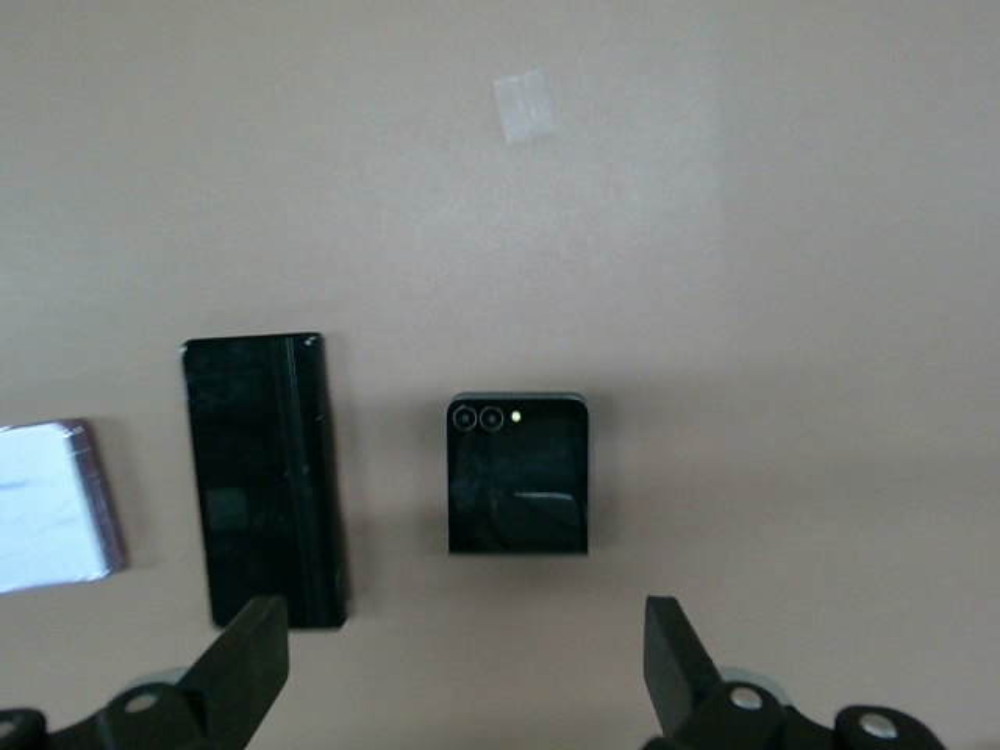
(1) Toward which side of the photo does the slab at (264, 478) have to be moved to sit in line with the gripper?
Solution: right
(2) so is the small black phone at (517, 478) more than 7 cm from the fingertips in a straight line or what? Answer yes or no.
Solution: yes
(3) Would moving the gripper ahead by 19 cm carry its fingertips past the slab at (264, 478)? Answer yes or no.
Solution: yes
